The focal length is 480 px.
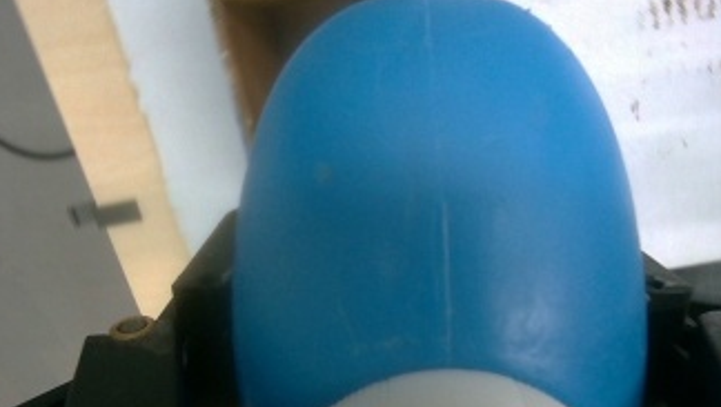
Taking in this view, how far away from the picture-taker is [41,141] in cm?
111.6

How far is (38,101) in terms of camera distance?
1.089 metres

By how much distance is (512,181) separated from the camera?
0.210 ft

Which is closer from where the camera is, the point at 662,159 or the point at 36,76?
the point at 662,159

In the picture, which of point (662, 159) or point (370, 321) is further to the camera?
point (662, 159)

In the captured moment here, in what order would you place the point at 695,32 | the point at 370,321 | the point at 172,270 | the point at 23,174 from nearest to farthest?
the point at 370,321
the point at 695,32
the point at 172,270
the point at 23,174

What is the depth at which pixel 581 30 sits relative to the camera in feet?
1.288

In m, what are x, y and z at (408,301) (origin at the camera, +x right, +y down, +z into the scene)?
(0.006, 0.012, 0.061)

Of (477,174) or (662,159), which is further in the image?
(662,159)

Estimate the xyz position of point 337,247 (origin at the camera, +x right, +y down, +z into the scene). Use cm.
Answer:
(-0.3, 0.6, 6.4)

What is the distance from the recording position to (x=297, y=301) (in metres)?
0.064

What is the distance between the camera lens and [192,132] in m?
0.423

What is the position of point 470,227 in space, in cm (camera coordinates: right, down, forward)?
(1.4, 0.3, 6.2)

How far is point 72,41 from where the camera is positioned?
41.3cm

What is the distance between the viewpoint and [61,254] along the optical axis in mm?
1202

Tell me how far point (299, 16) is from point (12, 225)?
1169 mm

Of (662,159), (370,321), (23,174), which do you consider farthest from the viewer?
(23,174)

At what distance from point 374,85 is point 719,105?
46.3cm

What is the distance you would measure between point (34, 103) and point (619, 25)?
3.883 ft

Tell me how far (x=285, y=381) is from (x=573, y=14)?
16.18 inches

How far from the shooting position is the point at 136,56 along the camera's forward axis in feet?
1.325

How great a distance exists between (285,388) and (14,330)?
154.6 centimetres

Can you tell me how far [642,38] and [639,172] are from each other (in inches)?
4.46
